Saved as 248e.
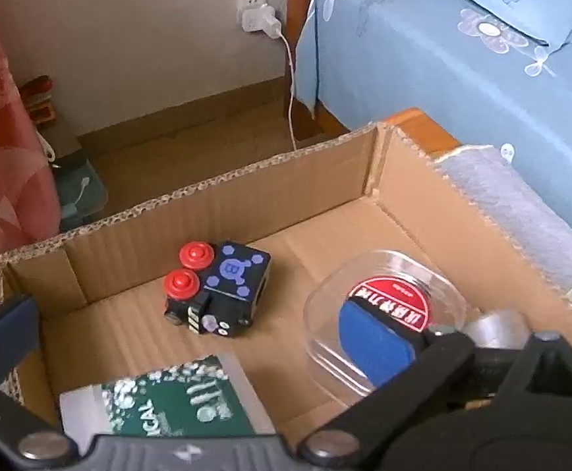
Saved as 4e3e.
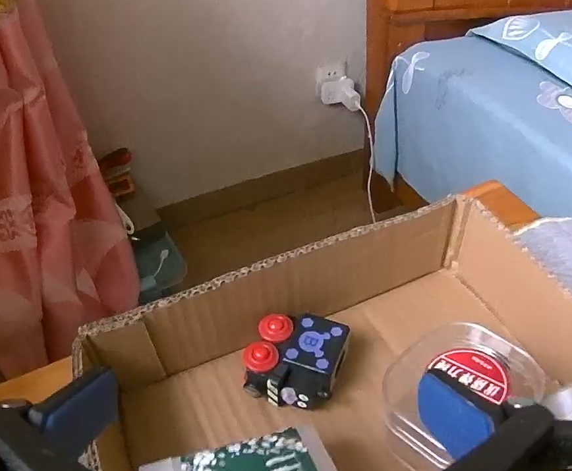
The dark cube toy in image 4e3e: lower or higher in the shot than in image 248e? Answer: Lower
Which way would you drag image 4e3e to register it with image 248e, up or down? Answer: Up
